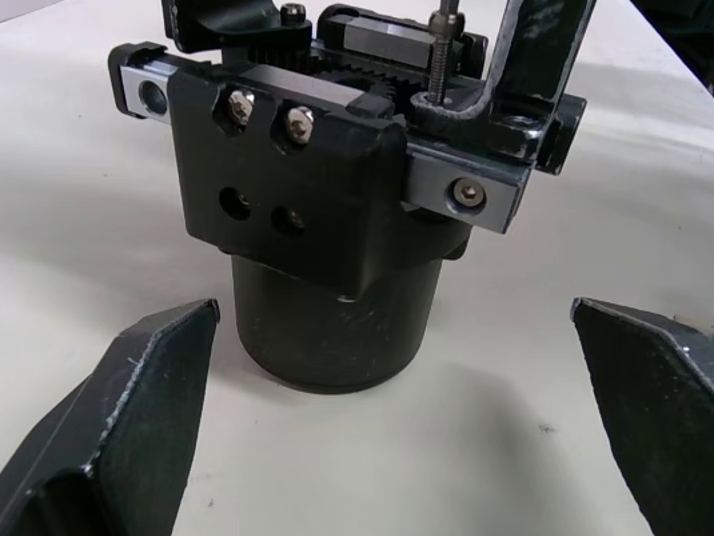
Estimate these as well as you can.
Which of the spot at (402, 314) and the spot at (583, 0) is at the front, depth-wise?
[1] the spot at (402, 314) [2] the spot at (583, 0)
2
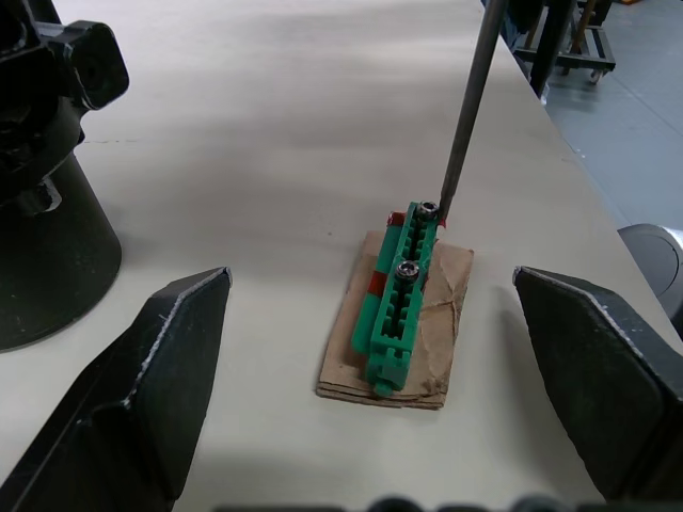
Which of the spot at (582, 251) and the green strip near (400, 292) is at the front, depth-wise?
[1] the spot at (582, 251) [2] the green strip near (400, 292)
2
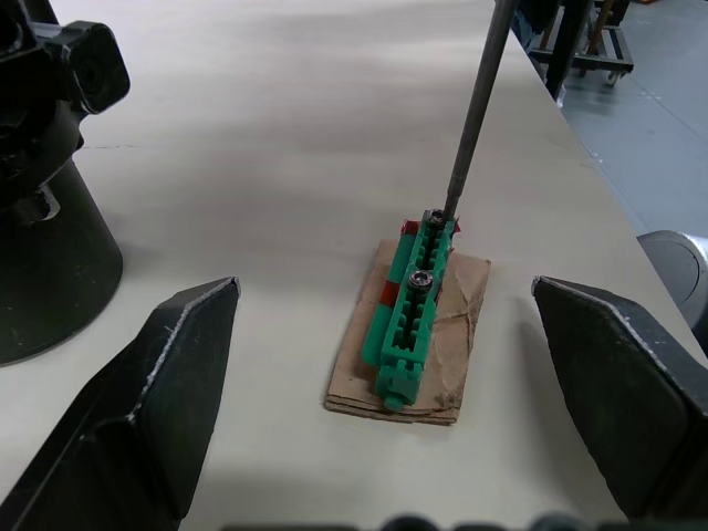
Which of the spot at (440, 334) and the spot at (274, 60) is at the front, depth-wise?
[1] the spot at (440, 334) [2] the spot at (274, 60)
1
